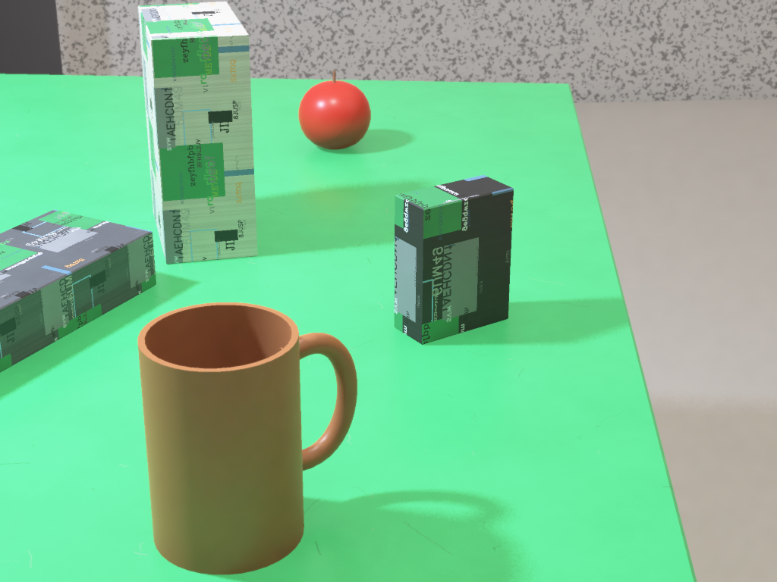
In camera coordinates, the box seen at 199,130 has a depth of 88.4 cm.
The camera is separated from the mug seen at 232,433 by 56.5 cm.
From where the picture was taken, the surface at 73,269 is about 80.9 cm away.
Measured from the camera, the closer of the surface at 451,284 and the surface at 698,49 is the surface at 451,284.
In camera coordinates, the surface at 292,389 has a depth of 58.0 cm.
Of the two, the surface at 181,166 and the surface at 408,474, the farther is the surface at 181,166.
